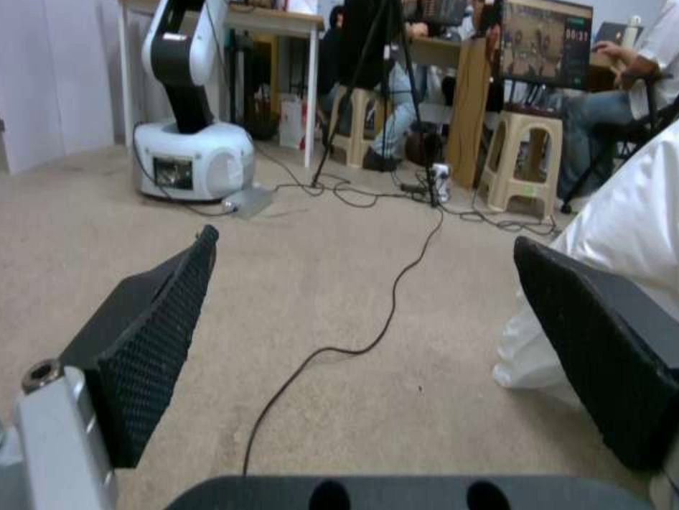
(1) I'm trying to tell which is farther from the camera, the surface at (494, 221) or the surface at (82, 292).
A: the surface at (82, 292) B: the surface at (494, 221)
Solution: B
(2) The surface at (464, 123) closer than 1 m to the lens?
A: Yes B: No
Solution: B
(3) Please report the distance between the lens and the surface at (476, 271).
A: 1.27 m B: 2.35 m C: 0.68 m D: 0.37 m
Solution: A
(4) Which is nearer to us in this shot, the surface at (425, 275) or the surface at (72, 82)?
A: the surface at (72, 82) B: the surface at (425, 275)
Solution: B
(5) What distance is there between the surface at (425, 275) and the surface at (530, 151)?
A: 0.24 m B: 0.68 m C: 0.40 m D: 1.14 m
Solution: D
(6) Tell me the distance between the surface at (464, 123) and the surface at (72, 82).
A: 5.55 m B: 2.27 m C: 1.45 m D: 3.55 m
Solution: B
